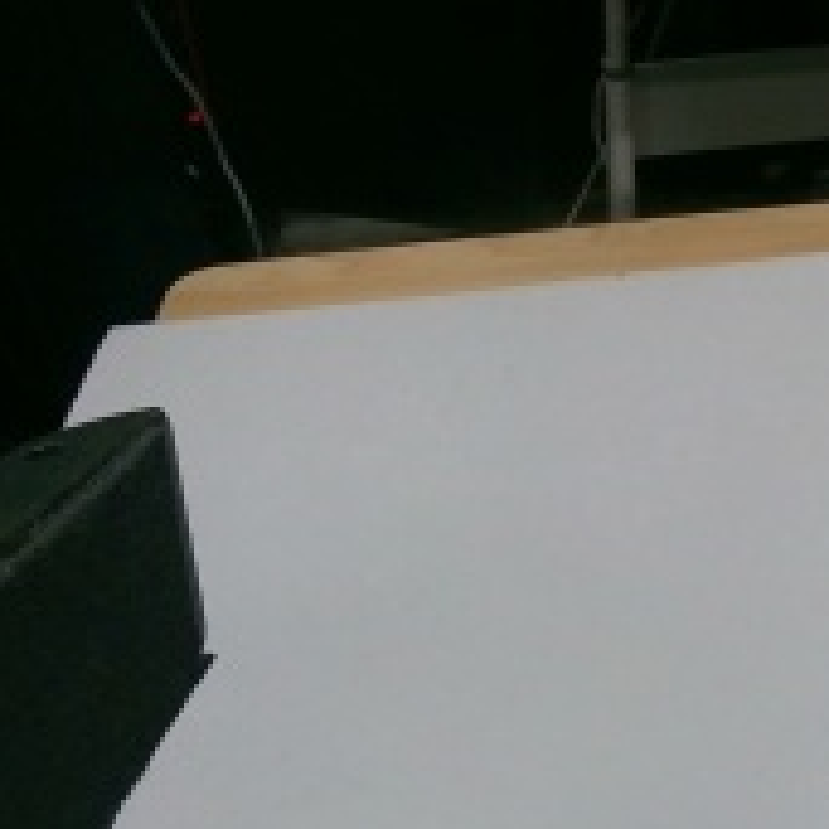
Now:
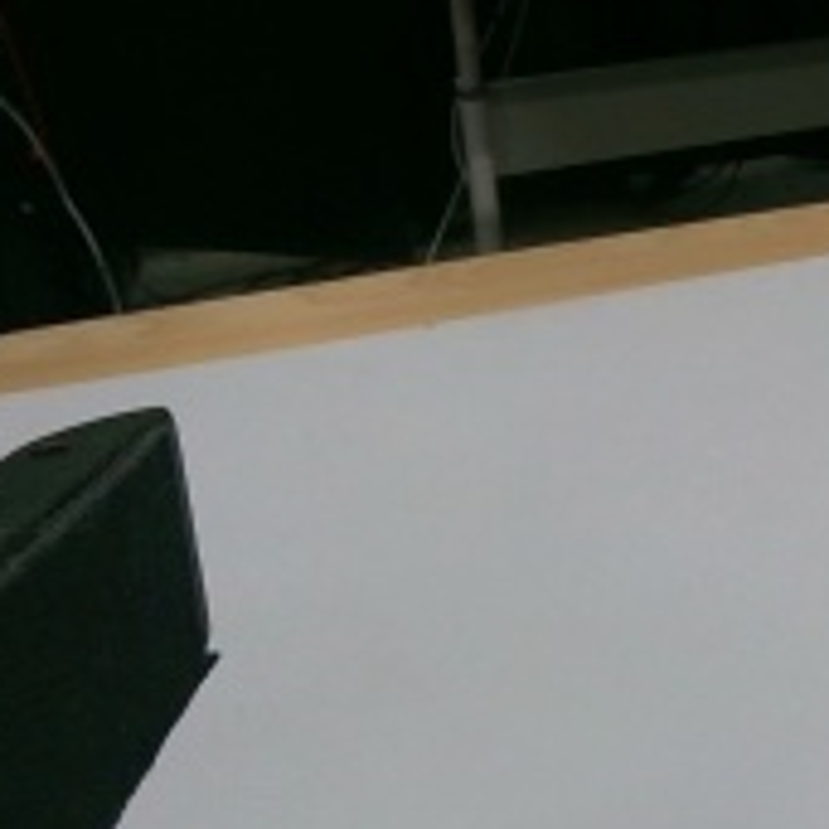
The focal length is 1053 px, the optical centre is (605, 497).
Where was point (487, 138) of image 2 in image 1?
[628, 118]
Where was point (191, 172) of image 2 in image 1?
[339, 140]
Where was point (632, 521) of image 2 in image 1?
[819, 464]
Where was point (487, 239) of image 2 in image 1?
[620, 220]
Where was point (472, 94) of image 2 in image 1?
[618, 74]
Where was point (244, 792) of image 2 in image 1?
[465, 673]
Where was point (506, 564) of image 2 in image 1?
[699, 494]
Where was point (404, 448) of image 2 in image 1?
[596, 385]
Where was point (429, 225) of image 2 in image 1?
[563, 203]
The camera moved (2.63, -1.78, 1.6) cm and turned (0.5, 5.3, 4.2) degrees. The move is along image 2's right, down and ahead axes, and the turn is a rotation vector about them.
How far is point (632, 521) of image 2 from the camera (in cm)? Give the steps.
In image 1: (819, 464)
Lens distortion: small
Corrected for the turn = (819, 464) rotated by (-0.5, -5.3, -4.2) degrees = (717, 462)
Disparity in x = 717 - 632 = 85 px
Pixels from centre = 717 - 605 = 112 px
Depth = (focal length * move right - pixels from centre * move ahead) / disparity = (1053 * 2.63 - 112 * 1.6) / 85 = (2769.39 - 179.2) / 85 = 2590.19 / 85 = 30.5 cm
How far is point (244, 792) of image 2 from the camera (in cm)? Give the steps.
In image 1: (465, 673)
Lens distortion: small
Corrected for the turn = (465, 673) rotated by (-0.5, -5.3, -4.2) degrees = (378, 699)
Disparity in x = 378 - 244 = 134 px
Pixels from centre = 378 - 605 = -227 px
Depth = (focal length * move right - pixels from centre * move ahead) / disparity = (1053 * 2.63 - (-227) * 1.6) / 134 = (2769.39 - (-363.2)) / 134 = 3132.59 / 134 = 23.4 cm
